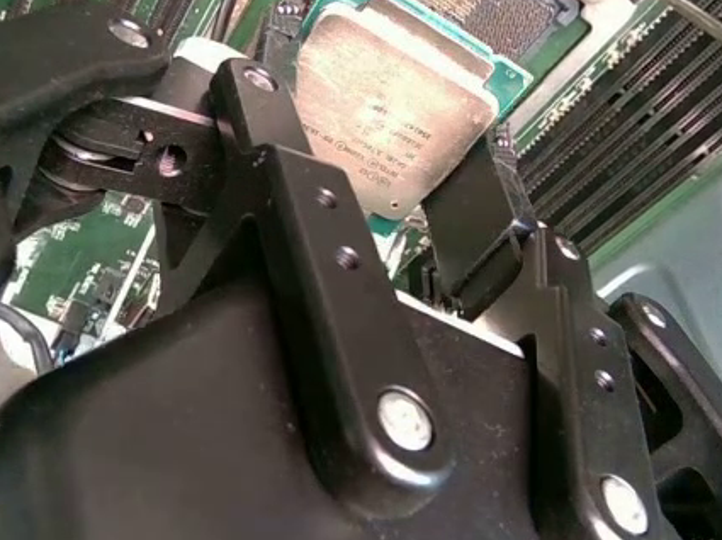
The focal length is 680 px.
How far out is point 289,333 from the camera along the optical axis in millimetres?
76

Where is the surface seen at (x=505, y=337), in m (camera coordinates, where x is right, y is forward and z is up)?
(0.024, 0.114, -0.011)

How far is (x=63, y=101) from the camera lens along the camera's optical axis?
0.086m

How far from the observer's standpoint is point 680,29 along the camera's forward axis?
0.144m

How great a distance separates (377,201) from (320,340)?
94 mm

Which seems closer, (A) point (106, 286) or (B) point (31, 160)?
(B) point (31, 160)

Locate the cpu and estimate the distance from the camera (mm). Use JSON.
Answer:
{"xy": [411, 92], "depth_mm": 140}

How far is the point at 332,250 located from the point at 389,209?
83 mm

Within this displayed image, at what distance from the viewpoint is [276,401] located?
70 millimetres

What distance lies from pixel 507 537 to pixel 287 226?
1.67 inches

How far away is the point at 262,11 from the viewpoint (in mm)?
140

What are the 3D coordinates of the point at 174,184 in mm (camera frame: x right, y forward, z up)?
(-31, 109, 14)

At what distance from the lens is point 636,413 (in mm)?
94

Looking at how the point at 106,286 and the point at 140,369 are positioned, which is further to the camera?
the point at 106,286

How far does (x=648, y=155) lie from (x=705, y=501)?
9.1cm

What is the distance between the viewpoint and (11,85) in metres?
0.079

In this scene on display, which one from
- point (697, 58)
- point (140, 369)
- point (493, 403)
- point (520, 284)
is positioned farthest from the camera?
point (697, 58)

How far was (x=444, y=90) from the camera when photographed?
0.139 m
